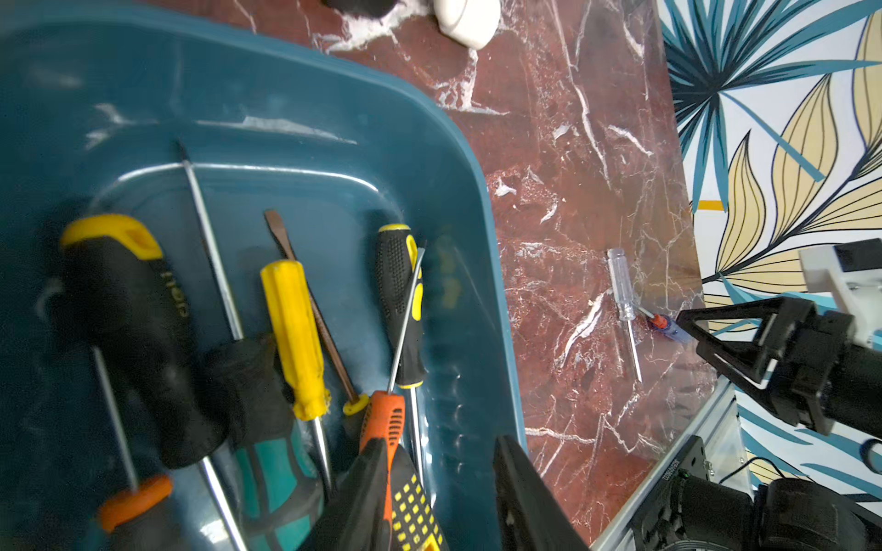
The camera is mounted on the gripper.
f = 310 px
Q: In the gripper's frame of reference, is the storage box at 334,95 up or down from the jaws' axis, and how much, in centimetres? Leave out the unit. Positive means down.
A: -9.2
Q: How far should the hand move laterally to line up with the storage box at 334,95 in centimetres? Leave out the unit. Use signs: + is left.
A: +4.1
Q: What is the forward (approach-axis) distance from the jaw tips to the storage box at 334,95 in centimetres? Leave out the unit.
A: 7.5
